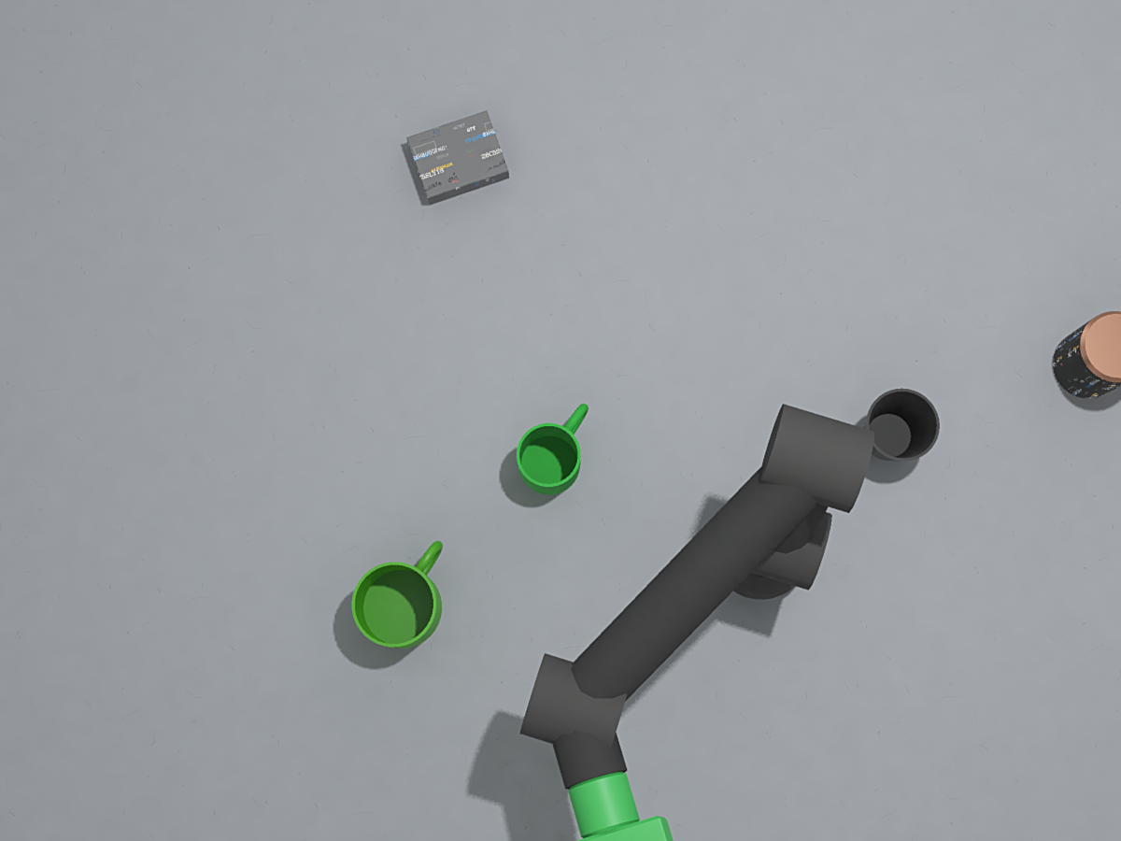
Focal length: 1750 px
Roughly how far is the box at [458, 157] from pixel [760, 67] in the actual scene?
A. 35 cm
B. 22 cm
A. 35 cm

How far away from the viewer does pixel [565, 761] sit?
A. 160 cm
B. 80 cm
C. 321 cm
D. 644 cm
A. 160 cm

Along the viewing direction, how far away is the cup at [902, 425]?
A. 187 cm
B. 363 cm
A. 187 cm

